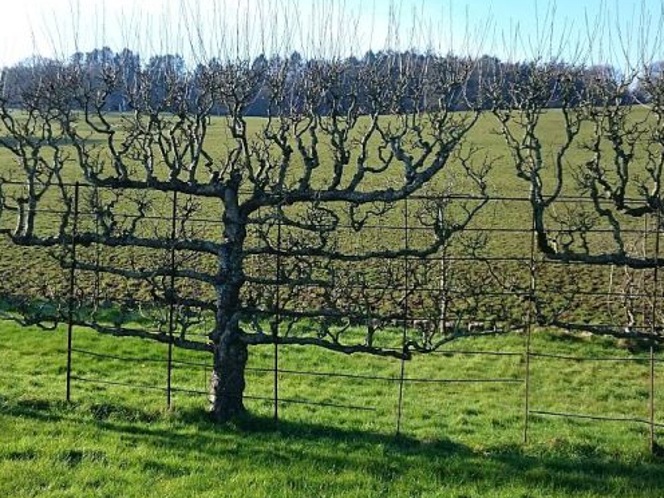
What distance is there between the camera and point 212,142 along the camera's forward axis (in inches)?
1281

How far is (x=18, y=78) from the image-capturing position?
11562 mm

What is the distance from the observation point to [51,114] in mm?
11730

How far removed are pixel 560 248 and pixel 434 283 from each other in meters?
9.46

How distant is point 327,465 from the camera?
763 cm

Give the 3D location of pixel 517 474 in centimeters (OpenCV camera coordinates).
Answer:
(194, 236, 761)

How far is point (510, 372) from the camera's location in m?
14.5

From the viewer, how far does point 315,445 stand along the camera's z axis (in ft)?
27.4

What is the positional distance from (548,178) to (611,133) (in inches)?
994

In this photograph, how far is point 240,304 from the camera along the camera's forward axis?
9408 millimetres

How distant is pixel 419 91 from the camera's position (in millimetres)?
9953

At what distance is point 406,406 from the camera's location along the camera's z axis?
11570 millimetres

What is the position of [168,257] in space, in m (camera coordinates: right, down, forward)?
(-3.46, 0.18, 15.19)

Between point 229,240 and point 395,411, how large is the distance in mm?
3994

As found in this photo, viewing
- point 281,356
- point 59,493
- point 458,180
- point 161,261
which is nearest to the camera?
point 59,493

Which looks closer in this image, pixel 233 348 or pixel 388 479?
pixel 388 479

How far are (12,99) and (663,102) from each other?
1058 centimetres

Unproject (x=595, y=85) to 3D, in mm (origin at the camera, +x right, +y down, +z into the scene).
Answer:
(3942, -2460, 10888)

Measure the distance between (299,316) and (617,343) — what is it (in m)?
10.3

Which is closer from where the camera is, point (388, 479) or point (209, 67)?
point (388, 479)

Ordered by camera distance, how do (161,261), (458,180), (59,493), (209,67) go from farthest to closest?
1. (458,180)
2. (161,261)
3. (209,67)
4. (59,493)

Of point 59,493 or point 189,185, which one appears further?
point 189,185

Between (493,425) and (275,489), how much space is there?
4831 mm
